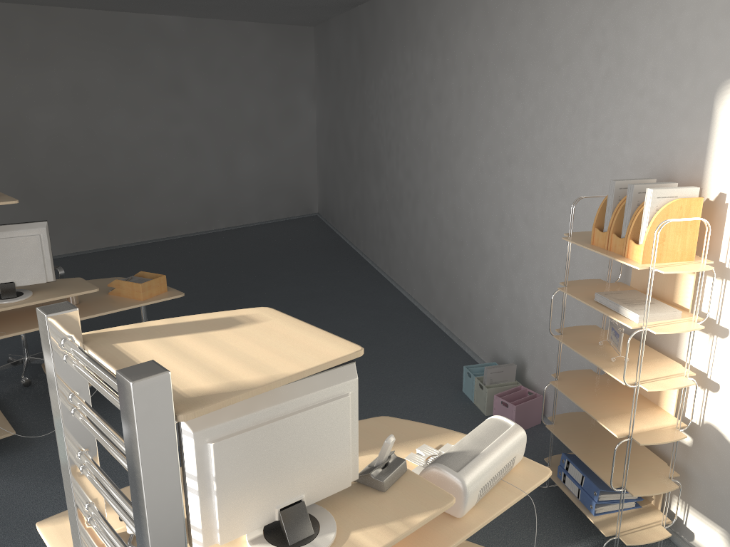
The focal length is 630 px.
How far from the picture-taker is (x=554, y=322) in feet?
12.7

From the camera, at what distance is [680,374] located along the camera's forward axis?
269cm

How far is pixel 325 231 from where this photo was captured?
31.0 ft

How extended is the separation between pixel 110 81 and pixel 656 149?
280 inches

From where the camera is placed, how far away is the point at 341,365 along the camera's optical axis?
177 centimetres

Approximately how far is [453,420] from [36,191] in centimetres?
617

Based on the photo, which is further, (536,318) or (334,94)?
(334,94)

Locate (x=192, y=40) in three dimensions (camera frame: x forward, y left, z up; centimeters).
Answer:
(866, 236, 320)

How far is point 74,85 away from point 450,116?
5114mm

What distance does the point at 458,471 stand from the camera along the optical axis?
2005 mm

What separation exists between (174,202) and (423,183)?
449 centimetres

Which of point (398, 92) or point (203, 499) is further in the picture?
point (398, 92)

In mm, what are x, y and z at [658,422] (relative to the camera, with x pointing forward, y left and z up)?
(2796, -1297, -660)

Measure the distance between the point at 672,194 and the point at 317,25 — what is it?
26.9ft

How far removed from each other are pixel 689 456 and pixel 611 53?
198 centimetres

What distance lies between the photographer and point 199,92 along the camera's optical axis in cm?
888

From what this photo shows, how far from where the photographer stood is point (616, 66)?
10.3 feet

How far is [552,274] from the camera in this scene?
3.85 metres

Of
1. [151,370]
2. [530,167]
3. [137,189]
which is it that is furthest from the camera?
[137,189]

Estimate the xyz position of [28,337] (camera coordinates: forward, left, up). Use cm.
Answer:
(546, 290, -55)

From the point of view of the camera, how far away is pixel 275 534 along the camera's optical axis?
1701 millimetres

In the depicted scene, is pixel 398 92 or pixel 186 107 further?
pixel 186 107

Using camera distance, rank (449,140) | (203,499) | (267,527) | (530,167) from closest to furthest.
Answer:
(203,499) → (267,527) → (530,167) → (449,140)
